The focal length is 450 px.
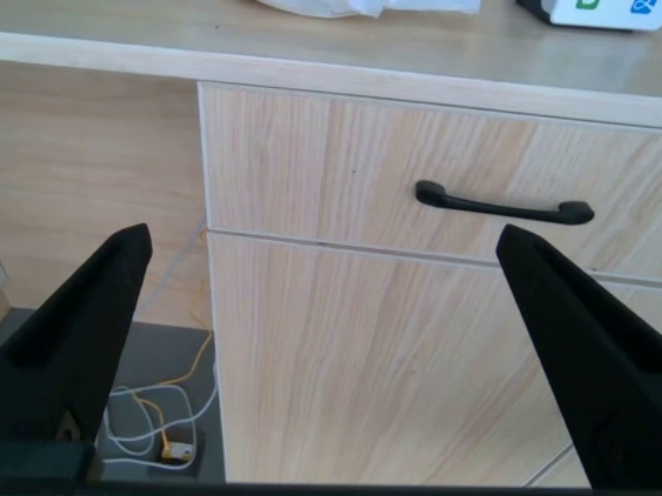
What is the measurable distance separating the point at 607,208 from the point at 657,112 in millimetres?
74

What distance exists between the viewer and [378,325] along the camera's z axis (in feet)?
1.488

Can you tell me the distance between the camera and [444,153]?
1.057 feet

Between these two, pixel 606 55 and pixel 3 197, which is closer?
pixel 606 55

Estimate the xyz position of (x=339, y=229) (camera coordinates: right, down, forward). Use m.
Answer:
(0.007, -0.014, 0.371)

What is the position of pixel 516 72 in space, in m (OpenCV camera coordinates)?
(0.116, -0.110, 0.304)

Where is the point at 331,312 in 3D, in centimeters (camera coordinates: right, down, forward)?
(0.1, 6.1, 44.3)

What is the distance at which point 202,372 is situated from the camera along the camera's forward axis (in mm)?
1184

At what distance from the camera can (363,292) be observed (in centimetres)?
42.2

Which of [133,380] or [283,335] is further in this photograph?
[133,380]

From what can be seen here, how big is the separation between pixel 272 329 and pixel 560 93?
315 millimetres

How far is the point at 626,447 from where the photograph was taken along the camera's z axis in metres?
0.084

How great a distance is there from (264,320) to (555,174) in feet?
0.918

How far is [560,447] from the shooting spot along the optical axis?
1.961ft

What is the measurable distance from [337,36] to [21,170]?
0.928m

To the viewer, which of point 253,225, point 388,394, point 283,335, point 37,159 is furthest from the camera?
point 37,159

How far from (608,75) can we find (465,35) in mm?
98

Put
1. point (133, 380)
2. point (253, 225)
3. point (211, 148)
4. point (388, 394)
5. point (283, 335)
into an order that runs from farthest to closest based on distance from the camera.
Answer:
point (133, 380), point (388, 394), point (283, 335), point (253, 225), point (211, 148)

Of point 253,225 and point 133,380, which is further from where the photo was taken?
point 133,380

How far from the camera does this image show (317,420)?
0.597 meters

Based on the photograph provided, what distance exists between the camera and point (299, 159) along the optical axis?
329 mm

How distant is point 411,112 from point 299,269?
0.166m

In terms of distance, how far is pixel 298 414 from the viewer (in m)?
0.585
